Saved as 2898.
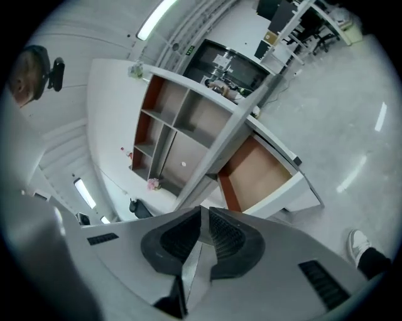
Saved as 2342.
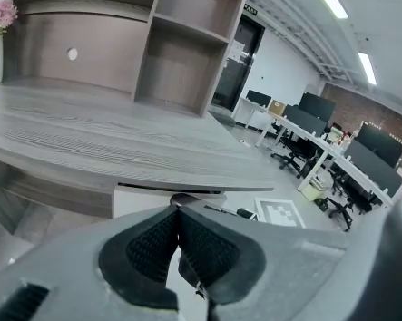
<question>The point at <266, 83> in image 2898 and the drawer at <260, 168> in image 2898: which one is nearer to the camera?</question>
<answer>The drawer at <260, 168> in image 2898</answer>
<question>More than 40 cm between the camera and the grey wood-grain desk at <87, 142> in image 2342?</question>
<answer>No</answer>
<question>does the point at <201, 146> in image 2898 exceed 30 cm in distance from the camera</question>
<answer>Yes</answer>
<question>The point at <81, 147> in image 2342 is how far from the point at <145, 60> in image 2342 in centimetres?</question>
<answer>43.2 cm</answer>
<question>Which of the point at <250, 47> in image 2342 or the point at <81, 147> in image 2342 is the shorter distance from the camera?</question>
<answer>The point at <81, 147> in image 2342</answer>
